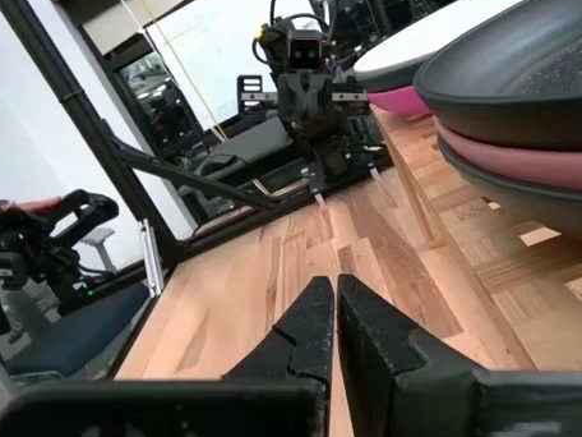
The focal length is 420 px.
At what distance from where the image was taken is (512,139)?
0.083 metres

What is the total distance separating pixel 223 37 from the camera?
11.539ft

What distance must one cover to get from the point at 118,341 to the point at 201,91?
133.07 inches

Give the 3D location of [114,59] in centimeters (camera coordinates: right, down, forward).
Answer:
(-163.7, -147.1, 384.0)

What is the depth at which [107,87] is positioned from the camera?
384.7 cm

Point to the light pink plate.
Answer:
(568,159)

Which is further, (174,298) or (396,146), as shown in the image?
(174,298)

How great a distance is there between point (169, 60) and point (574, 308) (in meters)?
3.989

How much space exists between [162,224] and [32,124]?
2.466 metres

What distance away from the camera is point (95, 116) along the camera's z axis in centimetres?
73.8

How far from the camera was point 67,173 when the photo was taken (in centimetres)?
281.0

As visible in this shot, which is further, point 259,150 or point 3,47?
point 3,47

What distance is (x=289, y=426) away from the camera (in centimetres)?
3.6

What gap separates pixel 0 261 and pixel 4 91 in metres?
2.534

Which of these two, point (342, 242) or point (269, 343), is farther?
point (342, 242)

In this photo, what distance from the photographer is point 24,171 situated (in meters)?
2.721

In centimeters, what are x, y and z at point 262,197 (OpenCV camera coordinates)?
(-5.6, -4.1, 81.1)

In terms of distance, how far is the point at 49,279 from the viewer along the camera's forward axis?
0.815 m
